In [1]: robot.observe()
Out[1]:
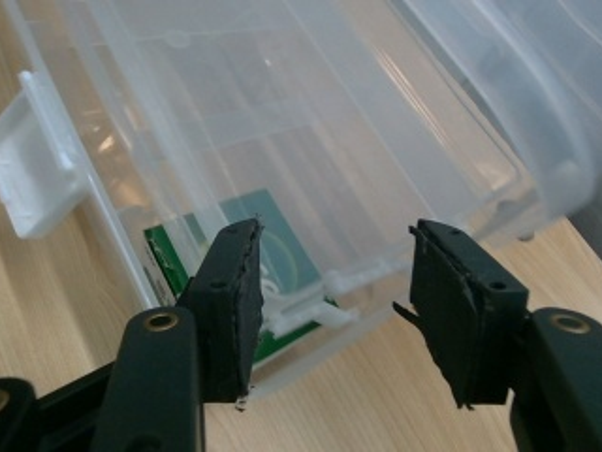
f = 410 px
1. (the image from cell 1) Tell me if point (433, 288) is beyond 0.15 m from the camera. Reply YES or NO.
NO
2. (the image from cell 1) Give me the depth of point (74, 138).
roughly 0.189 m
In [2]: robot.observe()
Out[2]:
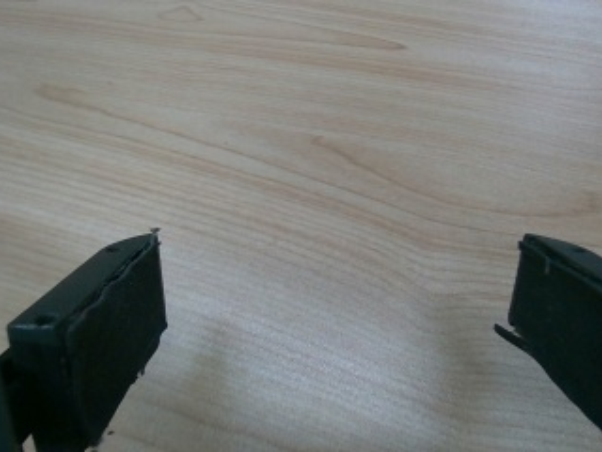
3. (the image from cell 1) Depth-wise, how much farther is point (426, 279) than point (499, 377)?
roughly 0.020 m
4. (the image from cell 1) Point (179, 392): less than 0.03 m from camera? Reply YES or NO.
NO
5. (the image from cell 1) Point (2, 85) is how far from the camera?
roughly 0.299 m
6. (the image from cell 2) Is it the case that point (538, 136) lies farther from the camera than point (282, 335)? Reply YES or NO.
YES
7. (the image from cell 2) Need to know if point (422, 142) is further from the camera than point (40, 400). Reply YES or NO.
YES
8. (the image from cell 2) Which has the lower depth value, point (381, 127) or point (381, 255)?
point (381, 255)
